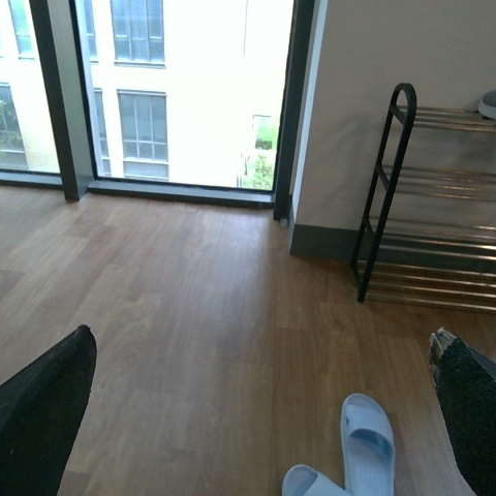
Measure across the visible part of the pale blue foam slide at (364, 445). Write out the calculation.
True size ≈ 8.3 cm
Opposite edges: (343, 447), (393, 443)
Size in pixels = √((393 − 343)² + (447 − 443)²) = 50 px
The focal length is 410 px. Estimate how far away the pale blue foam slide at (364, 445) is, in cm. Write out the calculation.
Distance from the camera = focal length × true size ÷ size in pixels = 410 × 8.3 ÷ 50 = 68.1 cm
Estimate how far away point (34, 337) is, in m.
0.92
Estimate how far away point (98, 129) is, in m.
1.70
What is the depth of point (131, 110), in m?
1.69
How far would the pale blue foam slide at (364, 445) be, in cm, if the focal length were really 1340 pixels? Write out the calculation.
Distance from the camera = focal length × true size ÷ size in pixels = 1340 × 8.3 ÷ 50 = 222.4 cm
